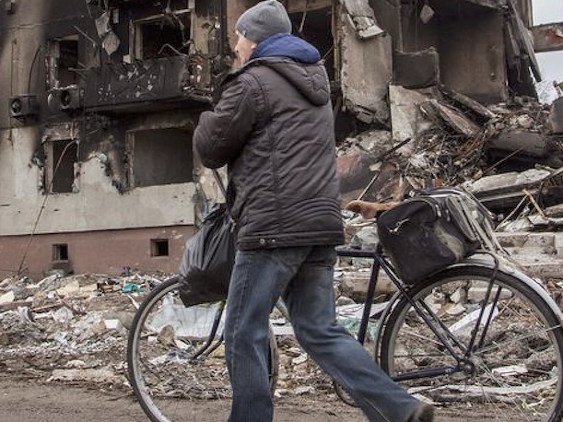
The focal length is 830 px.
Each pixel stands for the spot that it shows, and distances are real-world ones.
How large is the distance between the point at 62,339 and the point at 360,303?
4015 millimetres

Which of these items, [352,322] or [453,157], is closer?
[352,322]

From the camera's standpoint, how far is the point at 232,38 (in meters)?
23.0

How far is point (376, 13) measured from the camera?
22.3 meters

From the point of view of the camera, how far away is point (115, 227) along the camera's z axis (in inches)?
937

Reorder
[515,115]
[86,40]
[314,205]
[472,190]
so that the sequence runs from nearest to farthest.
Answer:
[314,205], [472,190], [515,115], [86,40]

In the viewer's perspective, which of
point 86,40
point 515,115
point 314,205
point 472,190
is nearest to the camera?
point 314,205

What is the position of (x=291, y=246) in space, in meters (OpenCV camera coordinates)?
(0.04, 0.14, 3.30)

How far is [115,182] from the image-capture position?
24.1 metres

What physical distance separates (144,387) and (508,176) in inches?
532

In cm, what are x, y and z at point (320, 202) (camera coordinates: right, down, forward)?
(15, -4, 336)

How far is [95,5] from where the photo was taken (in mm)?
24346

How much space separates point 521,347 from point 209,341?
4.98ft

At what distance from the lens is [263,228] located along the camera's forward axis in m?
3.30

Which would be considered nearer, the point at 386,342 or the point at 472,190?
the point at 386,342

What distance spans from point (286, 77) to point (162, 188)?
20.0 m

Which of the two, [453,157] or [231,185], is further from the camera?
[453,157]

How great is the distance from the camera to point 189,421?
165 inches

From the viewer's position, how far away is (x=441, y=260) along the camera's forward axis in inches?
140

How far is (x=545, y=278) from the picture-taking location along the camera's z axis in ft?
38.7

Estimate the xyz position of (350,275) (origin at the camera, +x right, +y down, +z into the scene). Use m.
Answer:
(0.50, 0.47, 6.26)

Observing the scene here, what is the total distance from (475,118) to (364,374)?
19.0 metres

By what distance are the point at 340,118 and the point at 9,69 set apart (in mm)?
11826
